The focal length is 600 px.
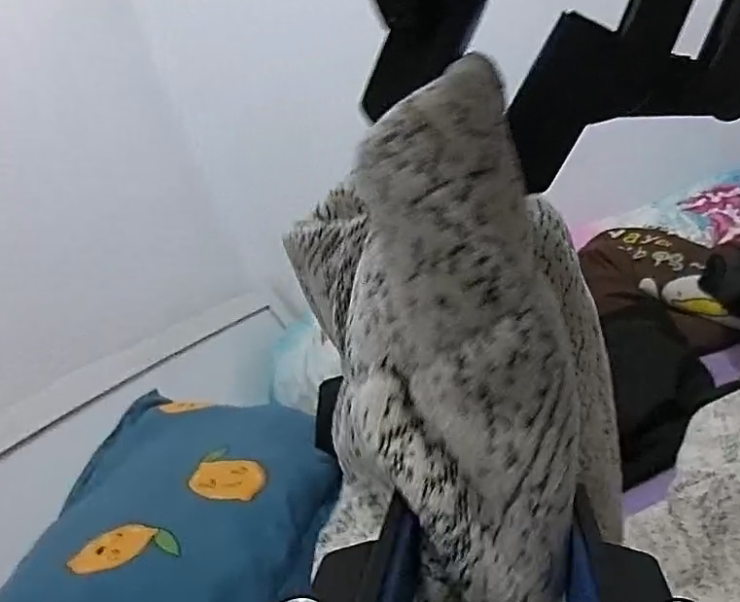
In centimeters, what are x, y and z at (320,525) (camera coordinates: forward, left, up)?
(60.7, 5.8, -23.3)

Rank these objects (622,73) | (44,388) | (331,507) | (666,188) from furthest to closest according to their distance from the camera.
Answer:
(666,188)
(44,388)
(331,507)
(622,73)

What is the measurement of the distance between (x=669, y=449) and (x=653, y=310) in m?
0.321

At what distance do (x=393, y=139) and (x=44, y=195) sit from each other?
1155 millimetres

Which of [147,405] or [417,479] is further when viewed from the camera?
[147,405]

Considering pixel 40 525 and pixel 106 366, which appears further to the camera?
pixel 106 366

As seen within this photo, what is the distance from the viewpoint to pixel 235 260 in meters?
1.545

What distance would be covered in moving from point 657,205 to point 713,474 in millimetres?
881

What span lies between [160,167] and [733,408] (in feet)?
4.361

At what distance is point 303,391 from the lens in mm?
1146

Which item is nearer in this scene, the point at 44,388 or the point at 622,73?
the point at 622,73

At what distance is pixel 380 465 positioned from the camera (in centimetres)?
11.1

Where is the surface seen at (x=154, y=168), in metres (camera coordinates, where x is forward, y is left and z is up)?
(1.374, 0.525, 0.322)

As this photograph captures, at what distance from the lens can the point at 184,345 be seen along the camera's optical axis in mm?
1160

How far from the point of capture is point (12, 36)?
1058 mm

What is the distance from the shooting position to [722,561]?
0.345 m

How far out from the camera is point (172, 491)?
622 millimetres

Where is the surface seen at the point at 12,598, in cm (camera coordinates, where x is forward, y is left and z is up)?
(50.3, 39.6, -29.1)

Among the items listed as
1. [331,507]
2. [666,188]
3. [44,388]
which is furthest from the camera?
[666,188]

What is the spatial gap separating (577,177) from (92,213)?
3.409 ft

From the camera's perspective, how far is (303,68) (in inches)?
55.53

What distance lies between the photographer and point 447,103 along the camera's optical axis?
0.095 meters

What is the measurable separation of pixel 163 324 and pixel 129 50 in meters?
0.776
